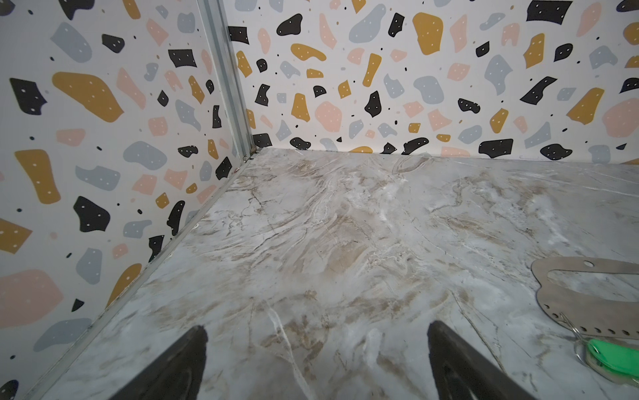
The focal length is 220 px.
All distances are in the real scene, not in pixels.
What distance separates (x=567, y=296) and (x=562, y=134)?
0.352 m

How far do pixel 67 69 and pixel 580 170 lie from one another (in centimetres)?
71.3

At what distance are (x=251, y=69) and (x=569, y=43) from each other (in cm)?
52.6

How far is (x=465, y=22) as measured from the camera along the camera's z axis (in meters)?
0.348

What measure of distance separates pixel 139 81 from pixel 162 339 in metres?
0.308

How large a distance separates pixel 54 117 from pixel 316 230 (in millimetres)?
300

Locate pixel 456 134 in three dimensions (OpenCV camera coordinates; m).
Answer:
(0.280, -0.141, 0.442)

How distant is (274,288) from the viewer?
0.237m

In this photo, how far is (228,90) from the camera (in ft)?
1.487

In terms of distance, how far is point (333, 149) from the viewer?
0.513 meters

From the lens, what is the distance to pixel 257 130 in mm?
523

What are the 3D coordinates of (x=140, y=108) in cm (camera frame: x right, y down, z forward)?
(-24.1, -13.3, 30.9)

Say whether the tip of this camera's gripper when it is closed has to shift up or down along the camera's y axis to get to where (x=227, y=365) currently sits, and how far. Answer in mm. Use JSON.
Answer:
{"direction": "down", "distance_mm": 68}

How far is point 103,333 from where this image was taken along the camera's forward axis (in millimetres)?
212

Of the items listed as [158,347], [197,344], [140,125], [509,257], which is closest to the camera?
[197,344]

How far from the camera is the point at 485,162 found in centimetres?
40.4

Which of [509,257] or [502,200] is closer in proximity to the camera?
[509,257]

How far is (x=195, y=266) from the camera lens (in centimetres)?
26.6

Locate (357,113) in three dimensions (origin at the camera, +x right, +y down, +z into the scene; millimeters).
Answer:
(88, -185, 456)

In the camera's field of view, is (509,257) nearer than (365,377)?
No

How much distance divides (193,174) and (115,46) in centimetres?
18.6

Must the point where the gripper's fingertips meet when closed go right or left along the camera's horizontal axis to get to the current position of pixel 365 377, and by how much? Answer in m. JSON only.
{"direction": "right", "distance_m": 0.040}

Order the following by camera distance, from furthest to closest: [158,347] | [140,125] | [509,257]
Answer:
[140,125] → [509,257] → [158,347]

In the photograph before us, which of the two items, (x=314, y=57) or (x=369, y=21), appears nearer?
(x=369, y=21)

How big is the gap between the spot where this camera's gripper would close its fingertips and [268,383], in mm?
115

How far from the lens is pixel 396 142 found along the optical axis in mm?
475

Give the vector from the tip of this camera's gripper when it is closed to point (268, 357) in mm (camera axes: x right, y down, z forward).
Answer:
(-38, 63, 93)
